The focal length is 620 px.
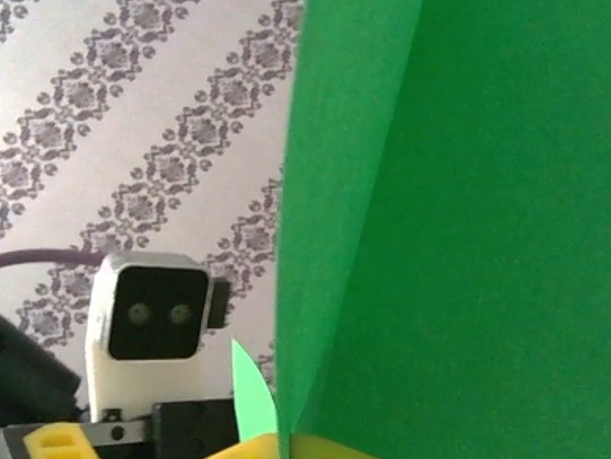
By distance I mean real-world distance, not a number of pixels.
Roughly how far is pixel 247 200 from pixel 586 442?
63.1 centimetres

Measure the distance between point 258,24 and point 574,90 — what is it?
61.3cm

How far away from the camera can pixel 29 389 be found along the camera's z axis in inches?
11.55

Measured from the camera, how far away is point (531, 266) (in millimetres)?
167

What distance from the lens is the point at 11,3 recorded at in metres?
0.693

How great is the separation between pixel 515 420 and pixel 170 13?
680 millimetres

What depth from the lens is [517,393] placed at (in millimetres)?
156

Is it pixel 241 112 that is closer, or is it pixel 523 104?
pixel 523 104

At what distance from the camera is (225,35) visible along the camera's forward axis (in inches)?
29.10

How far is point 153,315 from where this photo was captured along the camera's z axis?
254mm

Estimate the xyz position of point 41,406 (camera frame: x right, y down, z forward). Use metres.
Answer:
(-0.128, 0.086, 0.294)

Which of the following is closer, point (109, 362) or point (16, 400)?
point (109, 362)

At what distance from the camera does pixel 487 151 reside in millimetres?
180

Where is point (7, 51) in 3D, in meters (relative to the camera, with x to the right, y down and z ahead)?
(-0.343, -0.205, 0.696)

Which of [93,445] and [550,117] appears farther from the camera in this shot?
[93,445]

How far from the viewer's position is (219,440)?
261 millimetres

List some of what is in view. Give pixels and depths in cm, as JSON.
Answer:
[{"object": "paper", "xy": [534, 167], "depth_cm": 17.7}]
